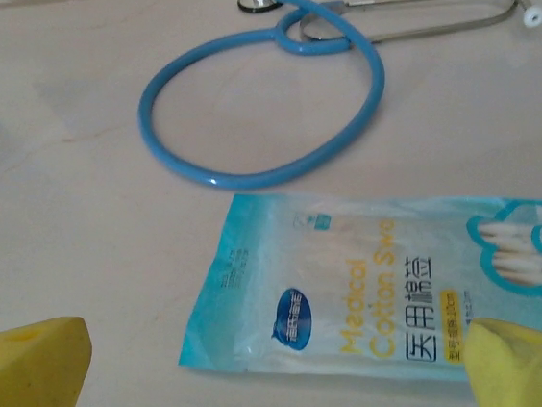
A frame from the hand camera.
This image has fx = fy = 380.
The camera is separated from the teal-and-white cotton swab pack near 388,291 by 14.7 centimeters.
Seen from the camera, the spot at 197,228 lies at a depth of 20.1 centimeters.
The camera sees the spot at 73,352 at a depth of 8.9 centimeters.
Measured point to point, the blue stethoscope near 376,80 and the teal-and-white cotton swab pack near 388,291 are 14.4 centimeters apart.
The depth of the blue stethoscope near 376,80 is 23.6 centimeters.
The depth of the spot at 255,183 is 20.8 centimeters.
